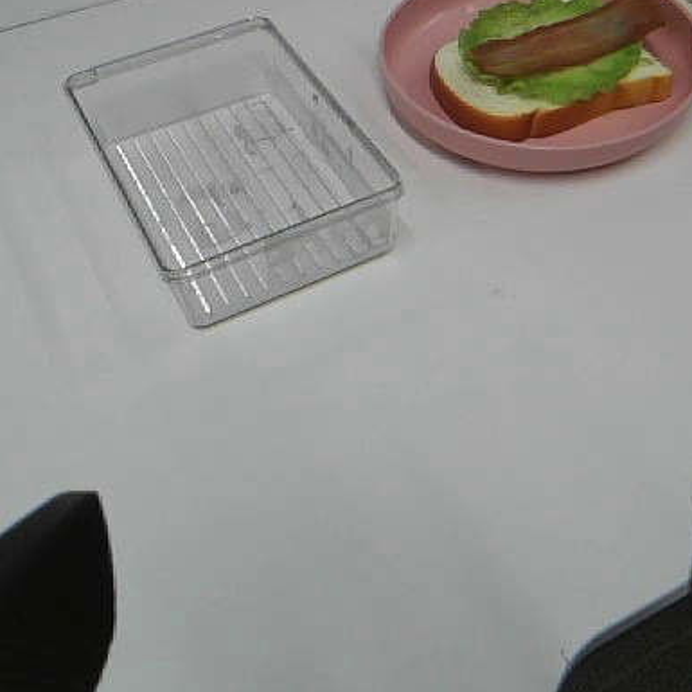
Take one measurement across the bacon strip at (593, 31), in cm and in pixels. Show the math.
Actual size ≈ 12.5 cm
Edges: (484, 71), (658, 8)
Size in pixels = sqrt((658 - 484)^2 + (71 - 8)^2) = 185 px
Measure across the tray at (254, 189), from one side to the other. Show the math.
Actual size ≈ 13.8 cm
Edges: (131, 213), (339, 106)
Size in pixels = sqrt((339 - 131)^2 + (213 - 106)^2) = 234 px
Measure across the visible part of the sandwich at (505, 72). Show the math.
Actual size ≈ 13.5 cm
Edges: (433, 90), (640, 41)
Size in pixels = sqrt((640 - 433)^2 + (90 - 41)^2) = 213 px
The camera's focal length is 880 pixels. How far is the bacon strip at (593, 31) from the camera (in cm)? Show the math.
Depth = focal length * actual size / size in pixels = 880 * 12.5 / 185 = 59.5 cm
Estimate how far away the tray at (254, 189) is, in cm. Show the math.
Depth = focal length * actual size / size in pixels = 880 * 13.8 / 234 = 51.9 cm
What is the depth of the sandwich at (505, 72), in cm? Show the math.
Depth = focal length * actual size / size in pixels = 880 * 13.5 / 213 = 55.8 cm
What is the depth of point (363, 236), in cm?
47.8
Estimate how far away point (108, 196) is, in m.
0.534
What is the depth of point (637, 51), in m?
0.564
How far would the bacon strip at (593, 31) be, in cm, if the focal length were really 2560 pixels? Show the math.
Depth = focal length * actual size / size in pixels = 2560 * 12.5 / 185 = 173.0 cm
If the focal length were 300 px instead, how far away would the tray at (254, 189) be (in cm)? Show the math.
Depth = focal length * actual size / size in pixels = 300 * 13.8 / 234 = 17.7 cm
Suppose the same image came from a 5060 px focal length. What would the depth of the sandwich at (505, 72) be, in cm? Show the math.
Depth = focal length * actual size / size in pixels = 5060 * 13.5 / 213 = 320.7 cm
